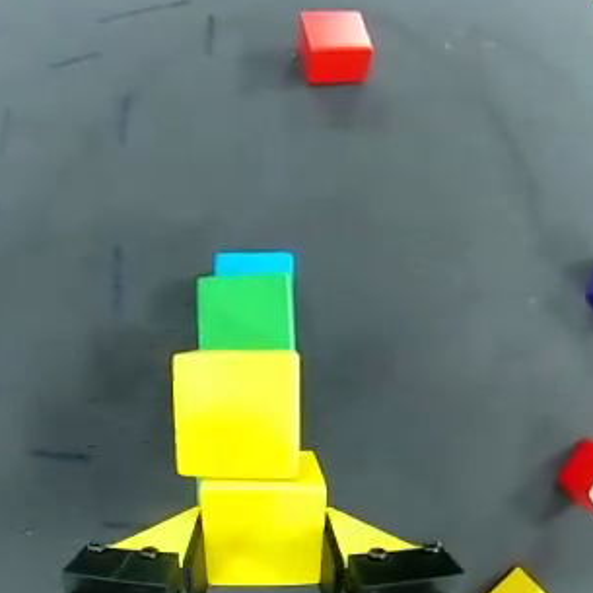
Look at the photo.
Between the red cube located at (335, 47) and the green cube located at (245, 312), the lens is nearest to the green cube.
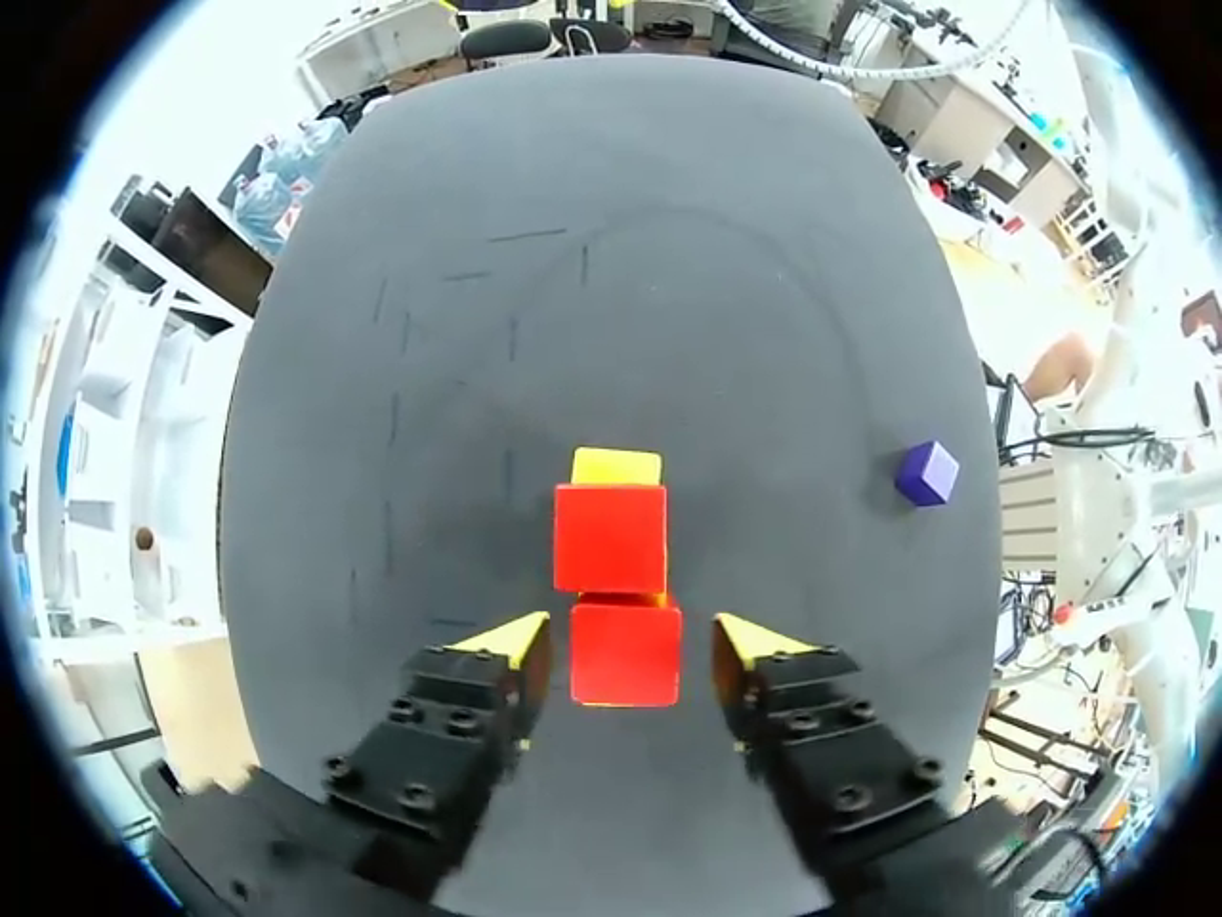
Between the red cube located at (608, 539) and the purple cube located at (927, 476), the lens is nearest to the red cube.
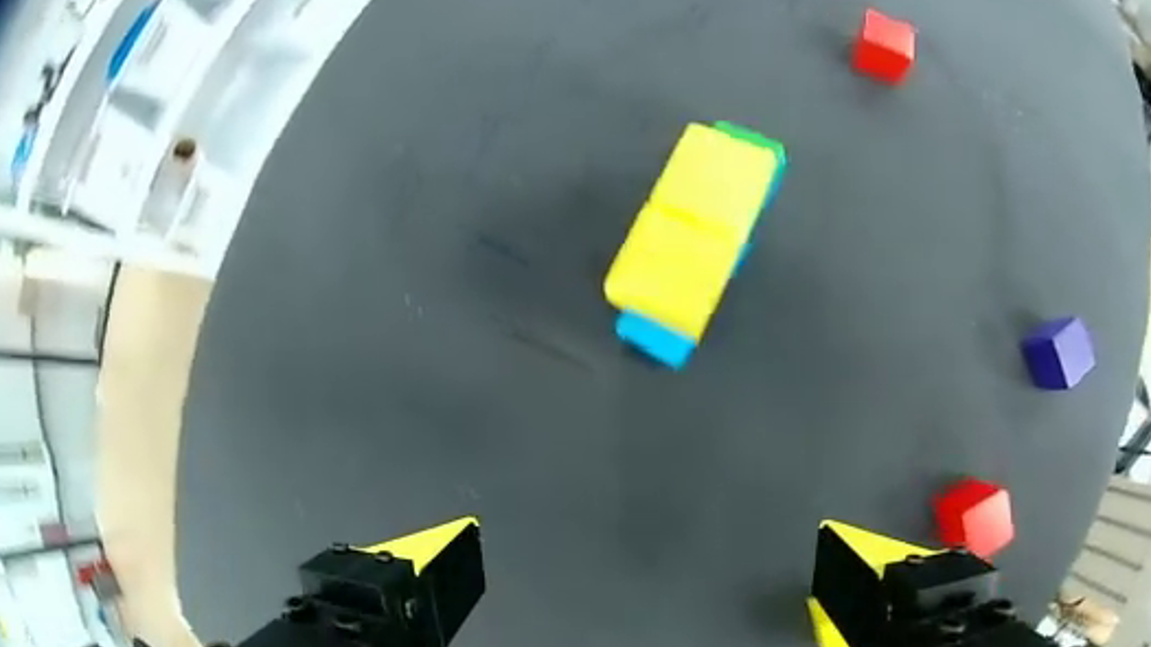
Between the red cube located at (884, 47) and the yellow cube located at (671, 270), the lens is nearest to the yellow cube.
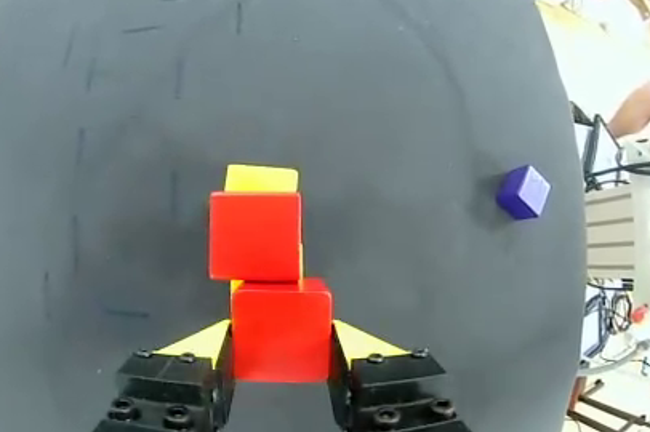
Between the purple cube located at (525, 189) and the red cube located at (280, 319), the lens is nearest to the red cube.
